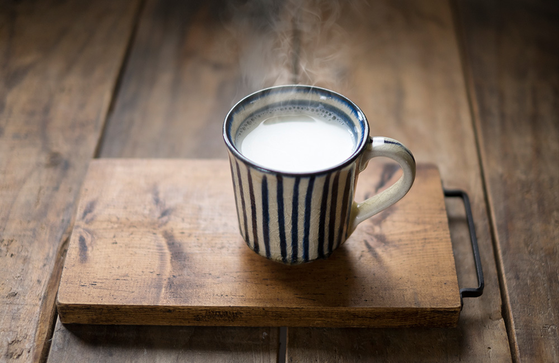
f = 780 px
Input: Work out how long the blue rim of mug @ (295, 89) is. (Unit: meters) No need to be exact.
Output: 0.08
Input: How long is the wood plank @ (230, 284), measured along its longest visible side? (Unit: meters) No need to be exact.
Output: 0.23
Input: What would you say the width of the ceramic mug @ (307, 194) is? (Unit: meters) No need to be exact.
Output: 0.10
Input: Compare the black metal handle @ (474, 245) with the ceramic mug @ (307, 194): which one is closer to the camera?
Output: ceramic mug
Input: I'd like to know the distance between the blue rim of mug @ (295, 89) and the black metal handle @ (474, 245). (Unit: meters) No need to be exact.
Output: 0.16
